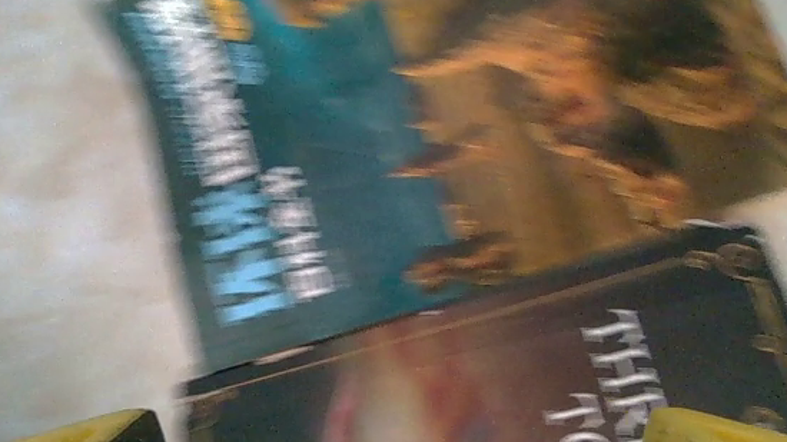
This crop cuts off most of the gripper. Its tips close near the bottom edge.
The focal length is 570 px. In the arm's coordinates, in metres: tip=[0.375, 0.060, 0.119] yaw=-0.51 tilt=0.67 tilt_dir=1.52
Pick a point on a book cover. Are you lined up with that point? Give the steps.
Book cover: pixel (471, 429)
Going straight down, the gripper lands at: (497, 374)
Error right in the picture ≈ -0.009 m
Error up in the picture ≈ -0.017 m
Picture right, in the arm's axes = (cos(yaw), sin(yaw)) = (cos(-0.51), sin(-0.51)) = (0.873, -0.488)
Picture up, in the arm's axes = (-sin(yaw), cos(yaw)) = (0.488, 0.873)
Move = error right * picture right + error up * picture up = -0.009 * (0.873, -0.488) + (-0.017) * (0.488, 0.873) = (-0.016, -0.010) m
Target = tip + move = (0.375, 0.060) + (-0.016, -0.010) = (0.359, 0.050) m
Length of the move = sqrt((-0.016)^2 + (-0.010)^2) = 0.019 m
Lined up (within 0.02 m)? 0.019 < 0.02, so yes
